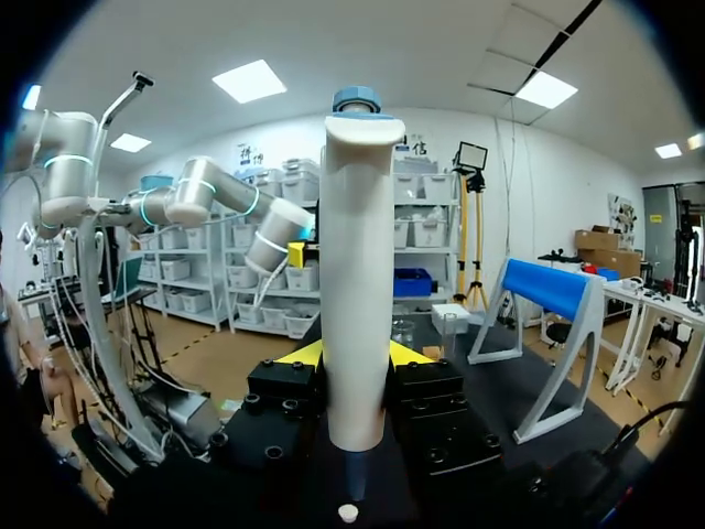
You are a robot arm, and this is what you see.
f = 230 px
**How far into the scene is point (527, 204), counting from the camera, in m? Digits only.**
2.288

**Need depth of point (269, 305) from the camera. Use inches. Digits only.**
90.6

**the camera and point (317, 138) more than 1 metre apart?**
Yes

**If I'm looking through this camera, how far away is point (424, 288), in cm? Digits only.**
191.6

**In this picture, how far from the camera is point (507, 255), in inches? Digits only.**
92.5

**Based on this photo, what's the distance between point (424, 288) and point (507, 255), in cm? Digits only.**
131.3

